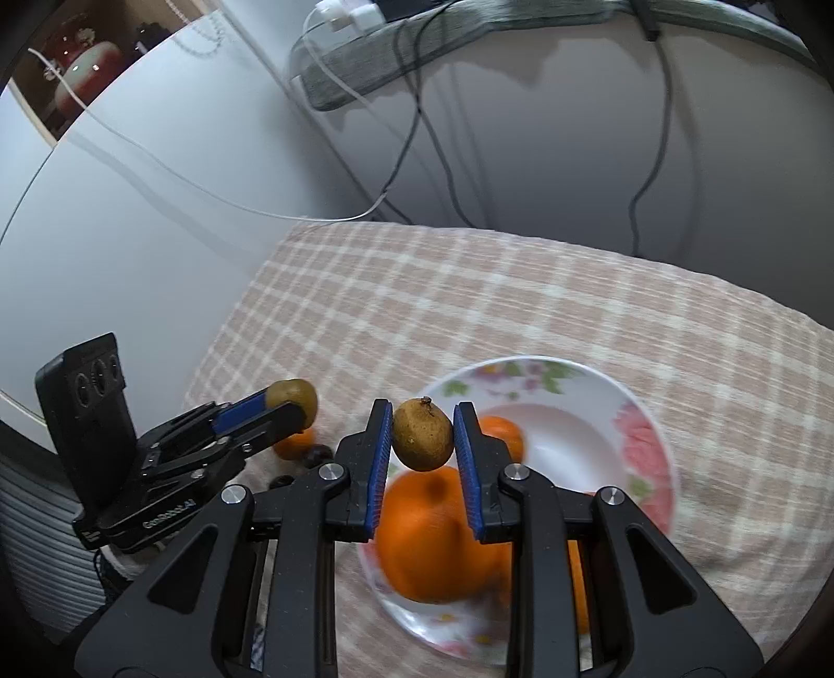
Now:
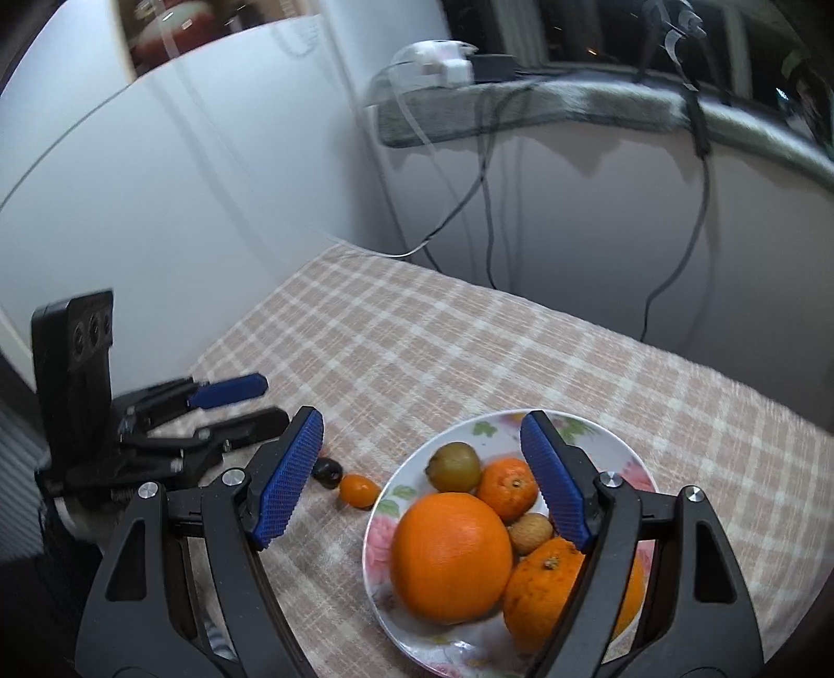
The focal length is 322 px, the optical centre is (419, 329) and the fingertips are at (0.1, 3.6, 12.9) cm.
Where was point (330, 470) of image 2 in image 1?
[320, 456]
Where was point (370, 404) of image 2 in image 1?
[350, 379]
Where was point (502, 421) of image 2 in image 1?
[476, 375]
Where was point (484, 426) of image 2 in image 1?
[456, 386]
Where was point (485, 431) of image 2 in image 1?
[457, 391]
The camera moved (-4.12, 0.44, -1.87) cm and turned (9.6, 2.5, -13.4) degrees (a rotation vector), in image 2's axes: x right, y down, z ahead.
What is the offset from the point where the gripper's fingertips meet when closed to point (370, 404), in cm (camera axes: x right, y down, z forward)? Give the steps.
Match in image 1: (350, 379)
Lens distortion: small
With the camera's turn undone = (350, 379) rotated by (-9.6, -2.5, 13.4) degrees = (316, 416)
Shift in x = 316 - 370 = -54 px
Pixels from centre = 316 - 419 = -103 px
Depth = (focal length * move right - pixels from centre * move ahead) / shift = (322 * (-4.12) - (-103) * (-1.87)) / (-54) = (-1326.64 - 192.61) / (-54) = -1519.25 / (-54) = 28.1 cm
Right of the camera: about -4.3 cm
Down from the camera: about 6.8 cm
From the fingertips = (right, down, depth) - fingertips = (-4.3, 6.8, 28.1) - (0.1, 3.6, 12.9) = (-4.4, 3.2, 15.2) cm
Between the fingers? no
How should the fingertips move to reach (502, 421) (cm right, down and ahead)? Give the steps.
Match in image 1: (476, 375)
Lens distortion: too large to triangulate
Estimated depth: about 19.8 cm
Right of the camera: about 5.4 cm
Down from the camera: about 5.9 cm
From the fingertips = (right, down, depth) - fingertips = (5.4, 5.9, 19.8) - (0.1, 3.6, 12.9) = (5.3, 2.3, 6.9) cm
Between the fingers? no
